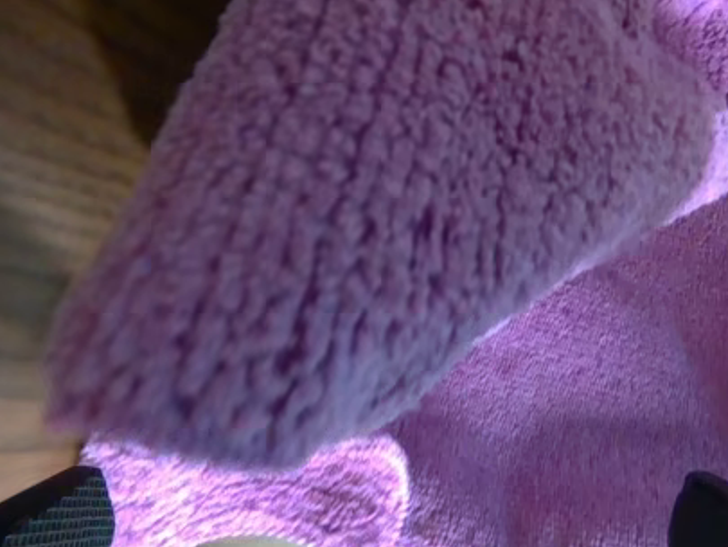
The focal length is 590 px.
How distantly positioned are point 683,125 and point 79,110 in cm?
9.1

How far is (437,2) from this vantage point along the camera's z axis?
6.5 cm

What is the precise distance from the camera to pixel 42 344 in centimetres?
10.3

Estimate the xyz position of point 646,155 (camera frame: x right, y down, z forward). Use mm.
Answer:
(41, -17, 83)

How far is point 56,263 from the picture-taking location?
95mm

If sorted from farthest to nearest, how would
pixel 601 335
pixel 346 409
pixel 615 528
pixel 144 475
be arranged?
pixel 601 335
pixel 615 528
pixel 144 475
pixel 346 409

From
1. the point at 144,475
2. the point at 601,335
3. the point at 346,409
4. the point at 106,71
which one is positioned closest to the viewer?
the point at 346,409

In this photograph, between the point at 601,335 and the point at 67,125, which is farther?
the point at 601,335

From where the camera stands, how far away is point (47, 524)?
3.14 inches

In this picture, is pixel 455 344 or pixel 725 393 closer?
pixel 455 344

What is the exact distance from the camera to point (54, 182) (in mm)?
86

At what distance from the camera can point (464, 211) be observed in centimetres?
6.1

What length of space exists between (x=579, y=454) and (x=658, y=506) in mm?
23

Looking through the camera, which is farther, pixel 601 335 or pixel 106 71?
pixel 601 335

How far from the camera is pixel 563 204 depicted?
70 millimetres

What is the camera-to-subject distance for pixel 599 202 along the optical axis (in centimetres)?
7.4

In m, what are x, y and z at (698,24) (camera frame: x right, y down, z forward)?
(0.081, -0.060, 0.139)

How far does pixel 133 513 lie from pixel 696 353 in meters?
0.15

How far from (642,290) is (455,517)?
3.42 inches

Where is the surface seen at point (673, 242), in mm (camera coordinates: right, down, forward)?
(94, -10, 174)

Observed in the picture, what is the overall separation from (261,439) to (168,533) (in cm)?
9.7

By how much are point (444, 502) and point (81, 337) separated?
117 mm

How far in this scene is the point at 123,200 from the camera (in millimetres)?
95
